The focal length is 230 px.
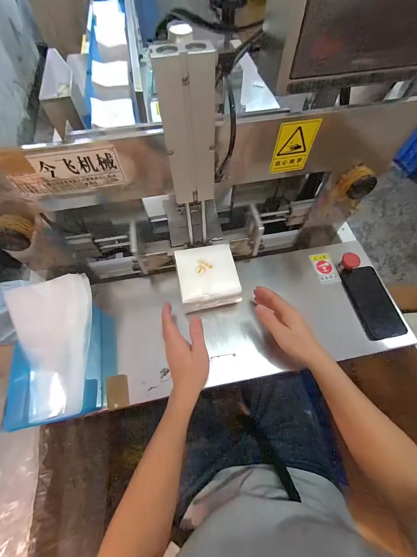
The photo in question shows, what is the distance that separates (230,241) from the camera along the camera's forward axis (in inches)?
20.58

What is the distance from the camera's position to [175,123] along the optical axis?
267 mm

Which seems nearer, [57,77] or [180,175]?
[180,175]

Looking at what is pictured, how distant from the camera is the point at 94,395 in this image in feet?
1.367

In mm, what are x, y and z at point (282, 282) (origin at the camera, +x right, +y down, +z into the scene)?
(252, 12, 785)

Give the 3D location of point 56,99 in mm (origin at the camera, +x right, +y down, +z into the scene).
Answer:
(-400, -469, 610)

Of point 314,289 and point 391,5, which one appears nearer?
point 391,5

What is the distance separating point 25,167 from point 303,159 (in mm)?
401

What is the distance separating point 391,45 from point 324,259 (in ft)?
1.203

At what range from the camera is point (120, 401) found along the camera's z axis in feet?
1.384

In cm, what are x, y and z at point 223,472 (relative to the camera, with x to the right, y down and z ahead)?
(3.2, 40.5, 48.4)

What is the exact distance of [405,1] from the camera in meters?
0.313

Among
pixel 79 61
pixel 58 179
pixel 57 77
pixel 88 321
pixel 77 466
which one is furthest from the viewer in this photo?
pixel 79 61

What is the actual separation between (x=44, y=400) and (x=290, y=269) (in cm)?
70.3

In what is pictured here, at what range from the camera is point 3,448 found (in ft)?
1.997

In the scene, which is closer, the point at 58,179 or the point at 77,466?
the point at 58,179

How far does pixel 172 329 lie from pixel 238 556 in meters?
0.303

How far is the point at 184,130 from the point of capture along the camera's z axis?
0.911 feet

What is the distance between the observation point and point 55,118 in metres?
0.632

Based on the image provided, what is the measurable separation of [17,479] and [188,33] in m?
1.476

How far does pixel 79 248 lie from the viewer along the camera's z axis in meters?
0.463

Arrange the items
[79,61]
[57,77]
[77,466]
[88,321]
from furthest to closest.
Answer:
[79,61] > [57,77] > [77,466] > [88,321]

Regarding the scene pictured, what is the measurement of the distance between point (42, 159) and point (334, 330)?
0.779 m
